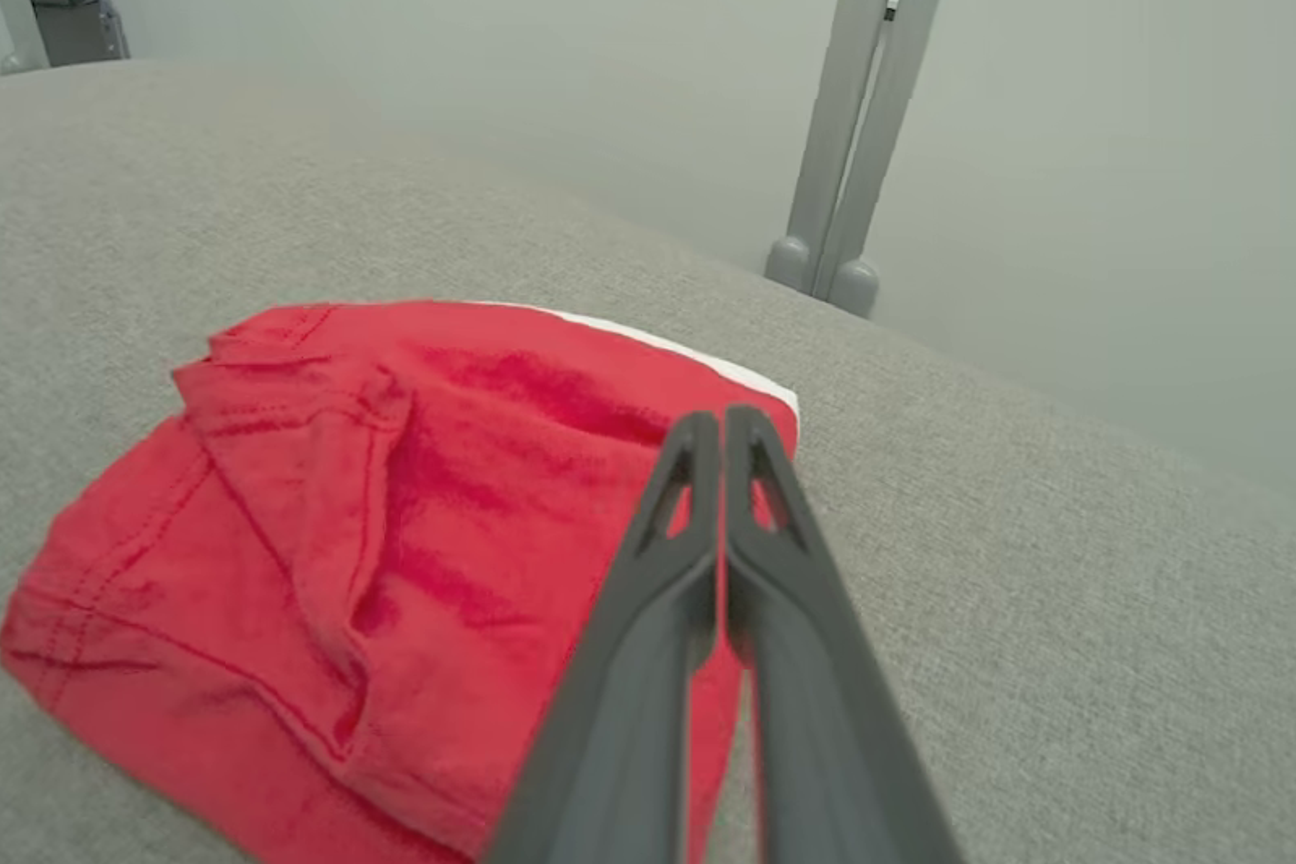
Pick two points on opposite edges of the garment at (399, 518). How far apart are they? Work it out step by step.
Actual span ≈ 15.1 cm
Opposite edges: (192, 809), (547, 311)
Span in the image = √((547 − 192)² + (809 − 311)²) = 612 px
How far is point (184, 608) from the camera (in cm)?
17.8
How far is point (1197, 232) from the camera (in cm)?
57.6
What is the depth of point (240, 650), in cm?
17.2
